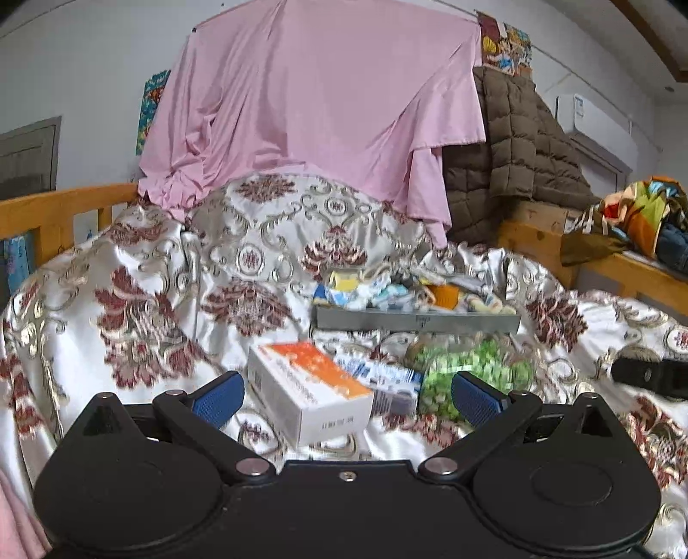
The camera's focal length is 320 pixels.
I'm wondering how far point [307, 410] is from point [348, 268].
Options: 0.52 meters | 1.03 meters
0.52 meters

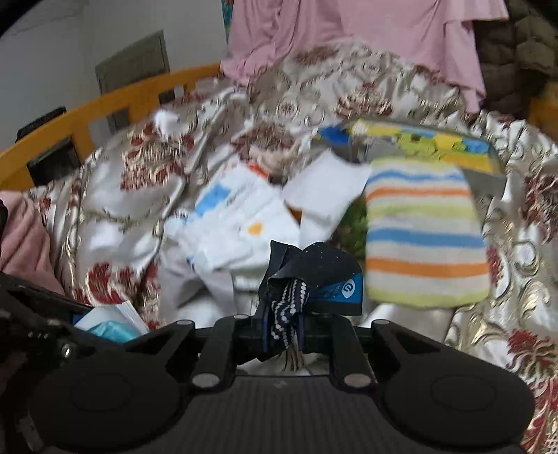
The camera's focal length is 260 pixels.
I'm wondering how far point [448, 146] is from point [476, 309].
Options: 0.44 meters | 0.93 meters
0.44 meters

